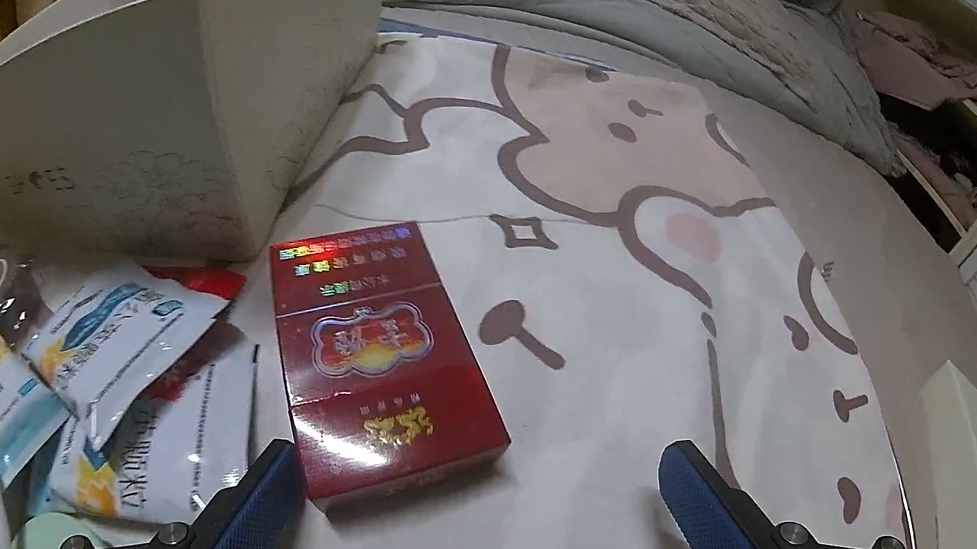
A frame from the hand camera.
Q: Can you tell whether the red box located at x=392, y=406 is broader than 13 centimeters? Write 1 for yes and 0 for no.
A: 0
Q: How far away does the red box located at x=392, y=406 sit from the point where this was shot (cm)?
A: 10.7 centimeters
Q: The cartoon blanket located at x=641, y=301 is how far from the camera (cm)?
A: 17.7 centimeters
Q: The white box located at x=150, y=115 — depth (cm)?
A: 9.0 centimeters
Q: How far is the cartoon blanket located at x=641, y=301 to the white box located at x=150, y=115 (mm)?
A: 206 millimeters
